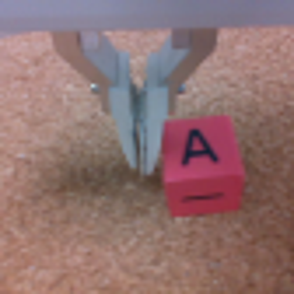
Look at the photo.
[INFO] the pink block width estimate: 3.2 cm
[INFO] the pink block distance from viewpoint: 16.0 cm
